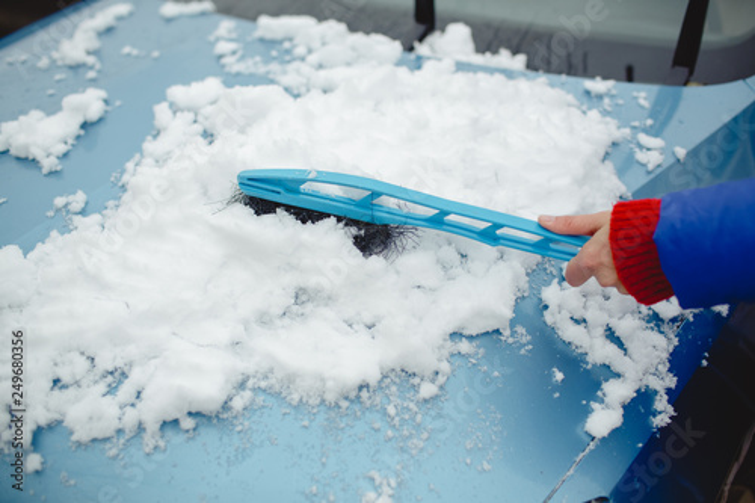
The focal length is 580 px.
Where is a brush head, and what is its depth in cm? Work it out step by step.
Position in the image: (357, 228)
Opposite edges: (231, 197), (408, 245)
Span in pixels = √((408 − 231)² + (245 − 197)²) = 183 px
Actual span ≈ 19.0 cm
Depth = focal length × actual span / span in pixels = 580 × 19.0 / 183 = 60.2 cm
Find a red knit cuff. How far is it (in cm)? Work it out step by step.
Position in the image: (637, 249)
Opposite edges: (628, 201), (648, 304)
Span in pixels = √((648 − 628)² + (304 − 201)²) = 105 px
Actual span ≈ 8.7 cm
Depth = focal length × actual span / span in pixels = 580 × 8.7 / 105 = 48.1 cm
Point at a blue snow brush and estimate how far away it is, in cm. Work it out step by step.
Position in the image: (396, 209)
Opposite edges: (239, 178), (583, 242)
Span in pixels = √((583 − 239)² + (242 − 178)²) = 350 px
Actual span ≈ 35.2 cm
Depth = focal length × actual span / span in pixels = 580 × 35.2 / 350 = 58.3 cm
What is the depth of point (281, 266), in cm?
58.1
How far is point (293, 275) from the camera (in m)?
0.576
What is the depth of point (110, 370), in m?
0.537
